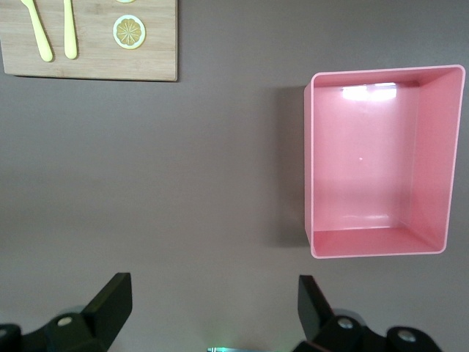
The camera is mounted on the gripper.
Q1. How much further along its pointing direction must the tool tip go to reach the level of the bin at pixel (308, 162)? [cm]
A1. 36.0 cm

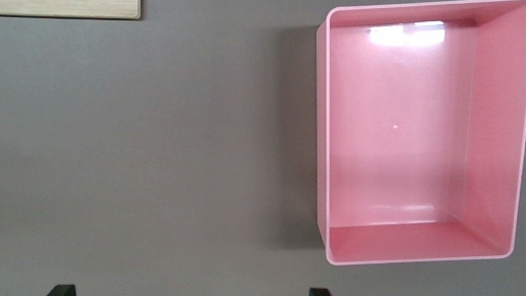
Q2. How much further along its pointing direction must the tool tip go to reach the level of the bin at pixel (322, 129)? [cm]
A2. 35.9 cm

